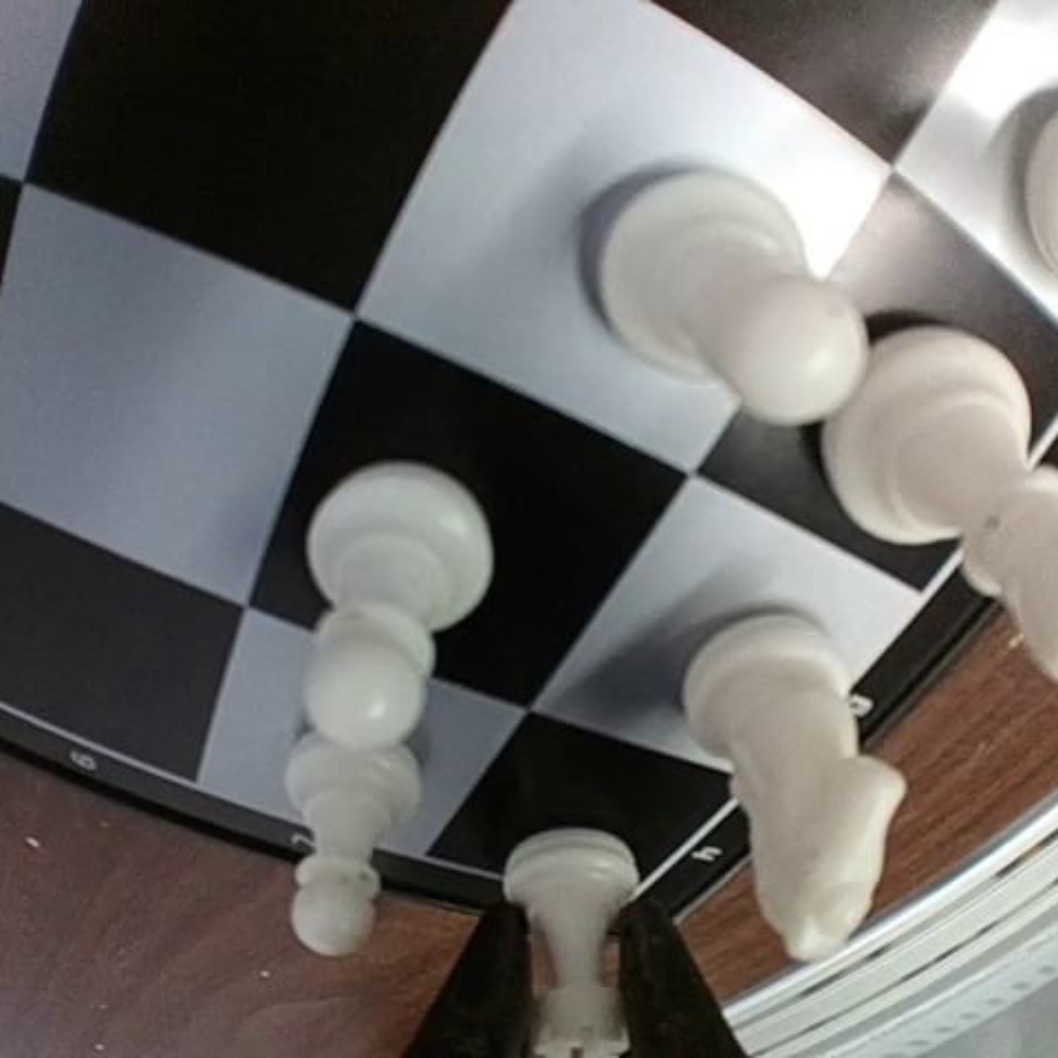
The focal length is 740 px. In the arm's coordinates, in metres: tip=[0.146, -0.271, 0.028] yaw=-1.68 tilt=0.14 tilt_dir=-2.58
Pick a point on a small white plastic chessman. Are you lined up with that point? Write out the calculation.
Small white plastic chessman: at (708, 292)
Spot straight below the gripper: (572, 892)
Error right in the image ≈ 0.006 m
Error up in the image ≈ 0.085 m
Image right, in the arm's axes = (cos(yaw), sin(yaw)) = (cos(-1.68), sin(-1.68)) = (-0.109, -0.994)
Image up, in the arm's axes = (-sin(yaw), cos(yaw)) = (0.994, -0.109)
Move = error right × image right + error up × image up = 0.006 × (-0.109, -0.994) + 0.085 × (0.994, -0.109) = (0.084, -0.015) m
New position = tip + move = (0.146, -0.271) + (0.084, -0.015) = (0.230, -0.286) m
Length of the move = √(0.084² + (-0.015)²) = 0.085 m
Lined up (within 0.02 m)? 0.085 ≥ 0.02, so no
